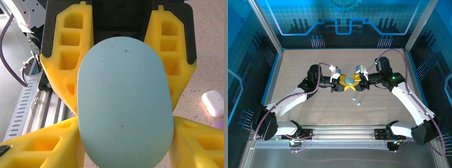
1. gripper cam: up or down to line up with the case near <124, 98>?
Up.
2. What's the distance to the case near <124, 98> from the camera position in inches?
Approximately 3.0 inches.
